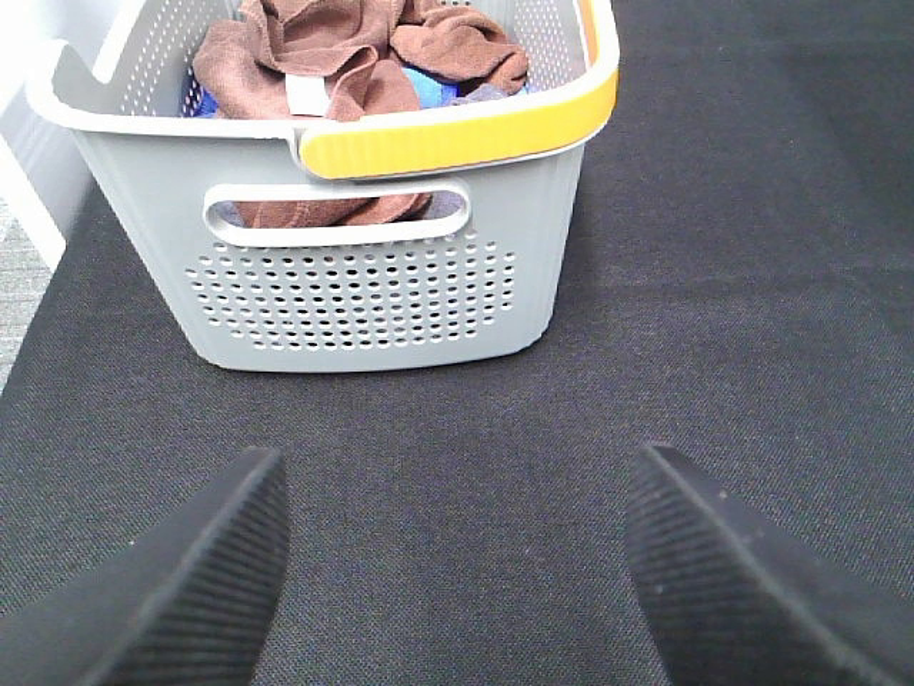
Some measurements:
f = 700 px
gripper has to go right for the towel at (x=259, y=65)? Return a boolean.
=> false
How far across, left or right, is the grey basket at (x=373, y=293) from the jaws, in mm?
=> I'd say 38mm left.
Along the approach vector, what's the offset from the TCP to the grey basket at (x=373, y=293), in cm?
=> 24.1cm ahead.
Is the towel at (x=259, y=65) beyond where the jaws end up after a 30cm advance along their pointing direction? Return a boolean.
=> true
